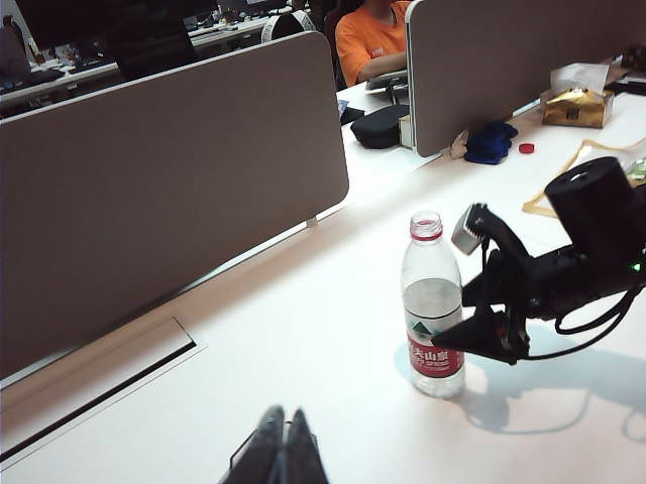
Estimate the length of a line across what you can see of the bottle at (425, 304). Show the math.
Physical size ≈ 5.6 cm
Opposite edges: (404, 306), (460, 303)
Size in pixels = √((460 − 404)² + (306 − 303)²) = 56 px
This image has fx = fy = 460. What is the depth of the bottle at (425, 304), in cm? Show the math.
Distance = focal length × physical size / size in pixels = 460 × 5.6 / 56 = 46.0 cm
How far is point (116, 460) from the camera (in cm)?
53.8
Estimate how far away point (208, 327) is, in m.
0.710
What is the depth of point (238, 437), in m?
0.537
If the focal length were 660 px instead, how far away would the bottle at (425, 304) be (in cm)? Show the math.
Distance = focal length × physical size / size in pixels = 660 × 5.6 / 56 = 66.0 cm
